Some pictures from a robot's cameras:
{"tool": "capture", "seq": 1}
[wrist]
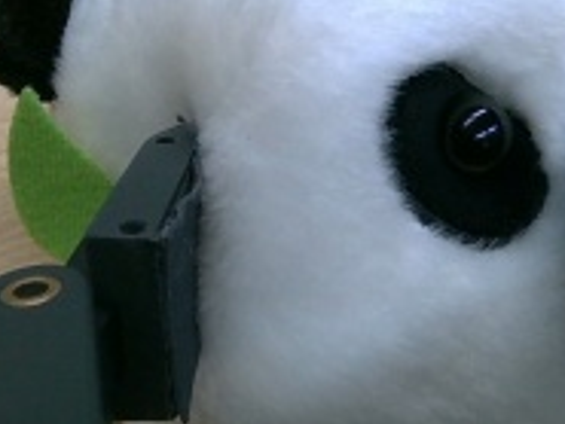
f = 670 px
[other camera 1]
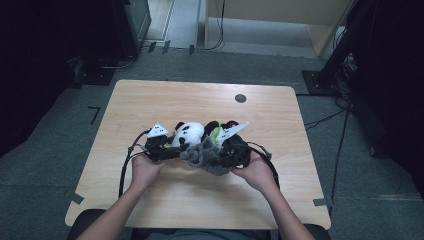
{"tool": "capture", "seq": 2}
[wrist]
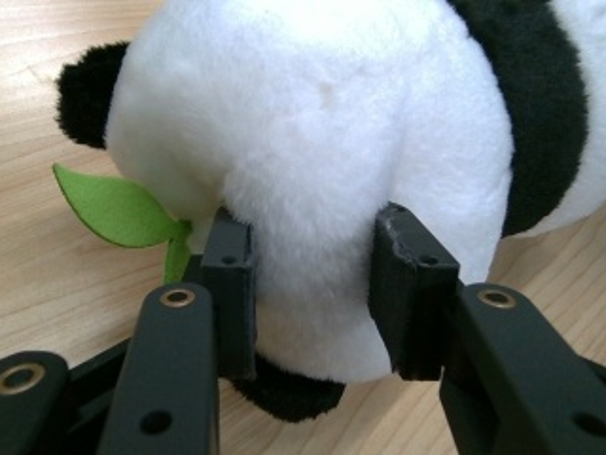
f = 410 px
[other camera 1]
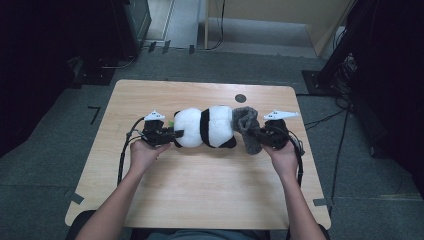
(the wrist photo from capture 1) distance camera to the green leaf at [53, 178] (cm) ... 12.2
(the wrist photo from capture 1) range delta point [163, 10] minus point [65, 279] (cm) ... 3.7
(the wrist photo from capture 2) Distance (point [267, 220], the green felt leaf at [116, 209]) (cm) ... 5.3
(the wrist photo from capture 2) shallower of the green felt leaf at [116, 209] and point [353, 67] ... point [353, 67]
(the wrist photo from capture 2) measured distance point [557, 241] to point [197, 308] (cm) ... 26.6
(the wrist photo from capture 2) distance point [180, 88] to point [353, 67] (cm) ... 3.8
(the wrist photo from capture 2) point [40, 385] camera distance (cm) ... 5.3
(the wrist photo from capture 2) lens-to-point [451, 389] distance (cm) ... 7.7
